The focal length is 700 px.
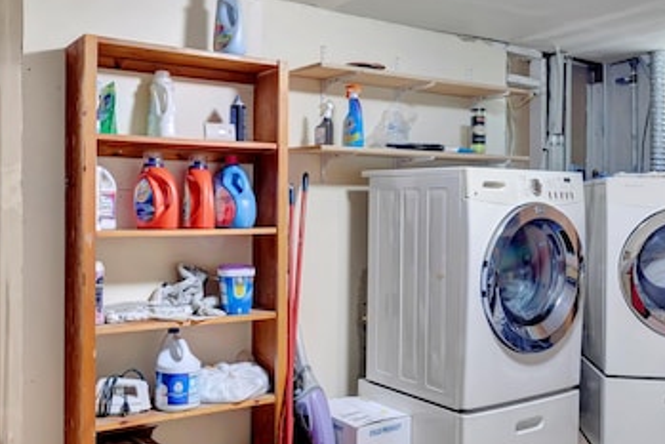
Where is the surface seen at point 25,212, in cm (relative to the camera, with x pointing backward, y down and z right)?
(-264, -4, -114)

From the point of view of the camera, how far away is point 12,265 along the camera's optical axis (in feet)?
8.92

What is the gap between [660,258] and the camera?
338 centimetres

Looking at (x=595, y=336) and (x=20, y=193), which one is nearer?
(x=20, y=193)

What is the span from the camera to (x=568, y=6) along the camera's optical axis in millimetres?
3302

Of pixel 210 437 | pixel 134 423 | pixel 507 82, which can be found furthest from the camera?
pixel 507 82

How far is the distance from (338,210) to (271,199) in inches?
23.0

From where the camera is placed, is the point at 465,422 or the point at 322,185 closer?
the point at 465,422

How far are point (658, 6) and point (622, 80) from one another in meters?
1.28

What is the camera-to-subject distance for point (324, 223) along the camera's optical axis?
11.1 ft

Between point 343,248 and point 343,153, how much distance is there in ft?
1.61

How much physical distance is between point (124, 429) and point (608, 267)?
2313mm

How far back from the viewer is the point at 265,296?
2975 mm

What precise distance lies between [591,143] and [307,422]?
2.86 m

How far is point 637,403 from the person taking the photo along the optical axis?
329cm

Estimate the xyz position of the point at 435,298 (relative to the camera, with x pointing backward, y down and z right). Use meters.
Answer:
(-2.92, 0.32, 0.43)

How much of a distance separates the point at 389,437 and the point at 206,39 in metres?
1.85

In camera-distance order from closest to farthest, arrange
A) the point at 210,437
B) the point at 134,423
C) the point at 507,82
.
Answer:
1. the point at 134,423
2. the point at 210,437
3. the point at 507,82

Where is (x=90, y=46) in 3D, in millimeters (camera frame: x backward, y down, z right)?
(-2444, -604, -832)

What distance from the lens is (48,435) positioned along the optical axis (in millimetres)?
2685

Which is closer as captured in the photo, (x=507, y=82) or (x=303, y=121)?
(x=303, y=121)

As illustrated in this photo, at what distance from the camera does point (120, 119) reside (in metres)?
2.84

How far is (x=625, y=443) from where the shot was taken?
330 cm
